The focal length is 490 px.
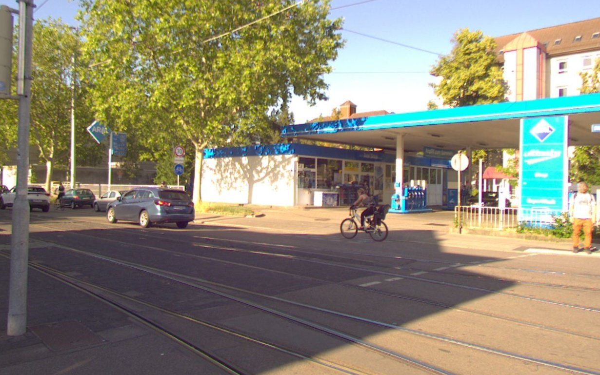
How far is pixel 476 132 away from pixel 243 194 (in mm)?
14958

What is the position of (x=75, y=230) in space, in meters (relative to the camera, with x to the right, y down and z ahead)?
(-7.48, 1.41, 15.62)

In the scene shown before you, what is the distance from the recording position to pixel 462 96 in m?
66.5

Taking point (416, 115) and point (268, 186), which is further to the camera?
point (268, 186)

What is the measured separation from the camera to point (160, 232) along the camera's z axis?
15.8 metres

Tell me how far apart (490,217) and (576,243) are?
3.40 m

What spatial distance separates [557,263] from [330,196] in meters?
20.6

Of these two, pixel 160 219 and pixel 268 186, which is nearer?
pixel 160 219

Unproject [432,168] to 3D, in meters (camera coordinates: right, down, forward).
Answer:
(11.53, -1.64, 44.12)

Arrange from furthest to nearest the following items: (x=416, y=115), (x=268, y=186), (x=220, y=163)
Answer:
(x=220, y=163), (x=268, y=186), (x=416, y=115)

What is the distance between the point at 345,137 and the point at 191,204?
1628cm

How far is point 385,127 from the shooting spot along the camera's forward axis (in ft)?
84.7

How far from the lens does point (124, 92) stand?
2620 centimetres

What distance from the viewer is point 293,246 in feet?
41.7

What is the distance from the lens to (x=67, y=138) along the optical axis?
1748 inches

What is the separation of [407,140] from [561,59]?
121 feet

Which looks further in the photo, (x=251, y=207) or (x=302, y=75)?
(x=251, y=207)

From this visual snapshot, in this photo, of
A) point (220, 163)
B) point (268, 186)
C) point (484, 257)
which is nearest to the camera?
point (484, 257)

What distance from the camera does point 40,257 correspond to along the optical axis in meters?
9.54

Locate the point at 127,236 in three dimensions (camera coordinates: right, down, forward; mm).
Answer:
(-5197, 1436, 14250)

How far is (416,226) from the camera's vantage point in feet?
69.8

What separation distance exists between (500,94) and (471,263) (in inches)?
1978

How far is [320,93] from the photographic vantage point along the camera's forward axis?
1024 inches
